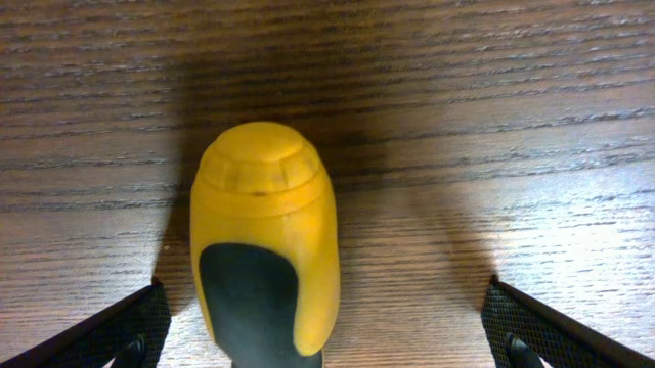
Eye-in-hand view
**Question:** What's the depth to pixel (182, 49)?
**Answer:** ~0.069 meters

**Question:** What's the distance to pixel (156, 18) from the camera position?
**Answer:** ~0.067 meters

**Question:** Can you tell how far pixel (558, 218) is from the camera?
**Answer:** ~0.085 meters

